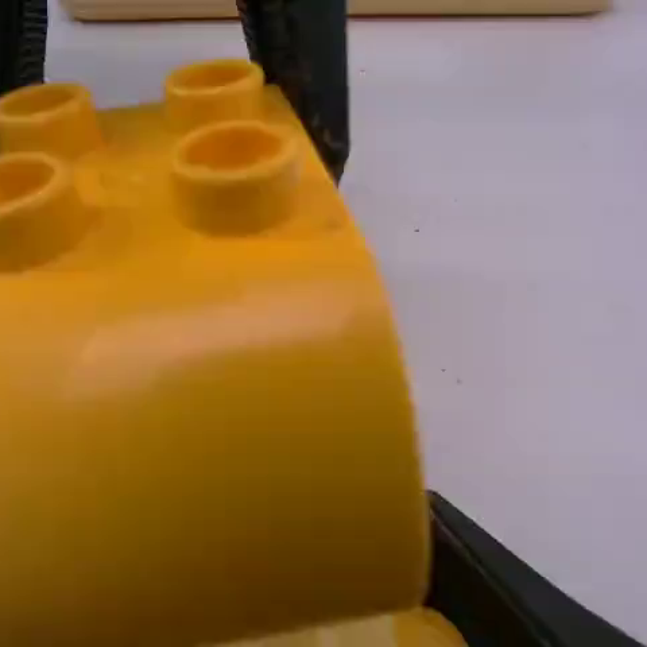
Gripper-to-top block at <144, 445> alignment offset, please. A rough figure will do.
0.01m to the left, 0.05m up.
